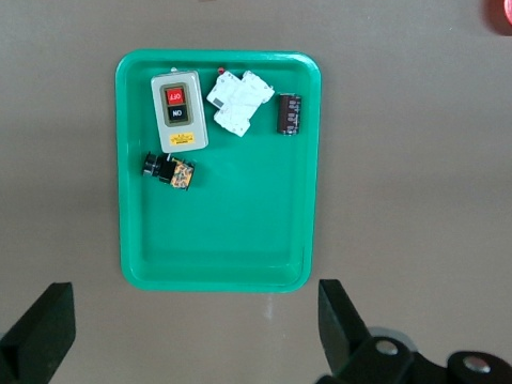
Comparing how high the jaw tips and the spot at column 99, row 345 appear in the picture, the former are higher.
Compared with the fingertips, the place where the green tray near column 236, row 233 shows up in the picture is higher.
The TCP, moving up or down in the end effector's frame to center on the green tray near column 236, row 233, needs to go 120 mm down.
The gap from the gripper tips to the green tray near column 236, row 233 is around 437 mm.
